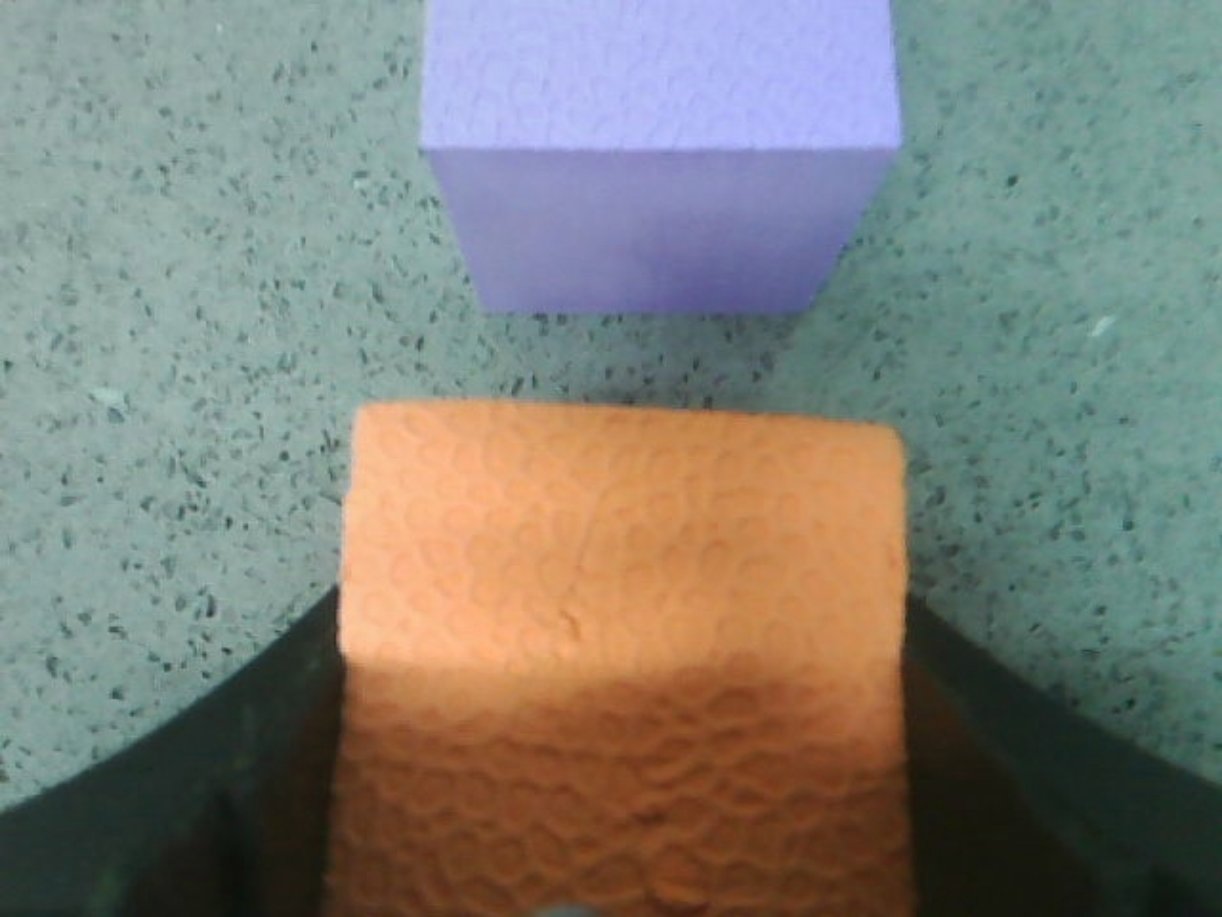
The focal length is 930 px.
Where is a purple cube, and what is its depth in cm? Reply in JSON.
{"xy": [638, 153], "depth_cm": 11.8}
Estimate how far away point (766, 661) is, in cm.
9.2
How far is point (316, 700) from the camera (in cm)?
8.4
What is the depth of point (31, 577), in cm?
16.3
